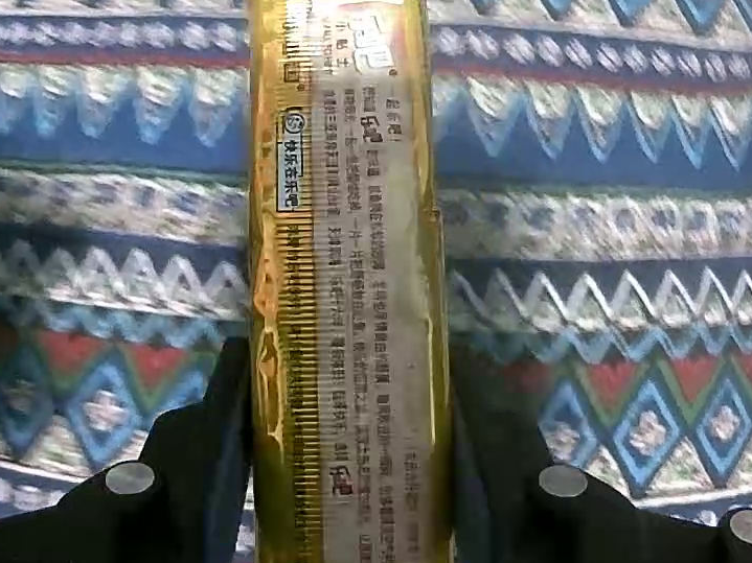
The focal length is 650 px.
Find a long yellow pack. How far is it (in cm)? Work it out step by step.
Location: (344, 247)
Edges: (255, 371), (445, 367)
Size in pixels = √((445 − 255)² + (371 − 367)²) = 190 px
Physical size ≈ 2.9 cm
Distance = focal length × physical size / size in pixels = 650 × 2.9 / 190 = 9.9 cm
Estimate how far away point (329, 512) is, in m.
0.090
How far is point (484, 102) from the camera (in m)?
0.267
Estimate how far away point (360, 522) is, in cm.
8.9
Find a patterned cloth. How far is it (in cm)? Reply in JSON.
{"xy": [681, 139], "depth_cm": 25.9}
